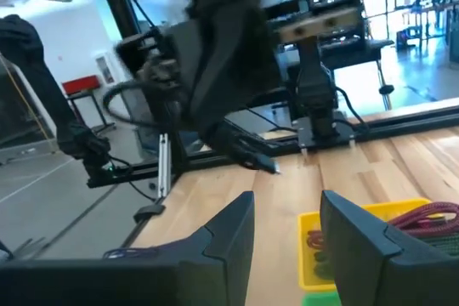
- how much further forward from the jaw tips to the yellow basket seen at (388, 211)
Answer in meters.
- 0.183 m.
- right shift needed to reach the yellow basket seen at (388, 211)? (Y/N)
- Y.
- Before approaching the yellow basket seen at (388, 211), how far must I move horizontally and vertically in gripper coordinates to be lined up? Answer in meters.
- Right 0.135 m and down 0.120 m.
